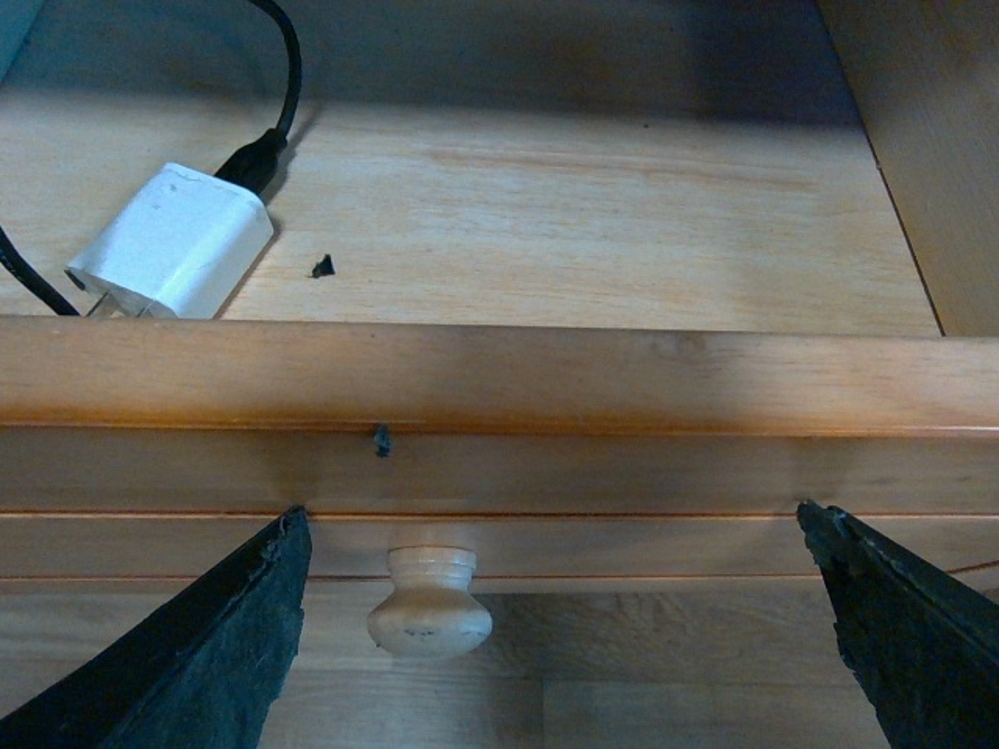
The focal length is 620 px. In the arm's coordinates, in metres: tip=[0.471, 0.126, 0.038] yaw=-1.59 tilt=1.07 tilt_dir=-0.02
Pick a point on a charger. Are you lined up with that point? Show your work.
Charger: at (175, 253)
Spot straight below the gripper: (549, 520)
Offset right in the picture ≈ -0.100 m
Offset up in the picture ≈ 0.087 m
Picture right, in the arm's axes = (cos(yaw), sin(yaw)) = (cos(-1.59), sin(-1.59)) = (-0.019, -1.000)
Picture up, in the arm's axes = (-sin(yaw), cos(yaw)) = (1.000, -0.019)
Move = offset right × picture right + offset up × picture up = -0.100 × (-0.019, -1.000) + 0.087 × (1.000, -0.019) = (0.089, 0.098) m
New position = tip + move = (0.471, 0.126) + (0.089, 0.098) = (0.560, 0.224) m
Length of the move = √(0.089² + 0.098²) = 0.132 m
Lined up (within 0.02 m)? 0.132 ≥ 0.02, so no
